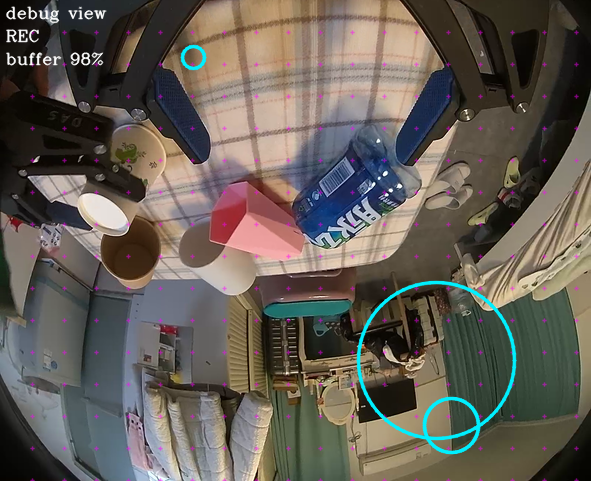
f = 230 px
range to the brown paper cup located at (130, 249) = 282 millimetres
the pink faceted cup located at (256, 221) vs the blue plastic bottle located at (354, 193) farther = The pink faceted cup
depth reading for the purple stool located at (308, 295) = 689 millimetres
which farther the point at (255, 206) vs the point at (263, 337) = The point at (263, 337)
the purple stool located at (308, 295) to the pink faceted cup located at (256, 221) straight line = 540 millimetres
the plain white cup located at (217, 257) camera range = 228 millimetres
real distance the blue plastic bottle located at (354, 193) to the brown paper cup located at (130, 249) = 337 millimetres
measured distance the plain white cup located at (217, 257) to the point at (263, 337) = 2320 millimetres
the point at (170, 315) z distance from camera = 1097 millimetres
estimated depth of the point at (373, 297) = 2270 millimetres
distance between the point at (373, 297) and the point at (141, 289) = 2150 millimetres
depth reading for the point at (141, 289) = 1197 millimetres
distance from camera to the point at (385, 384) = 2104 millimetres
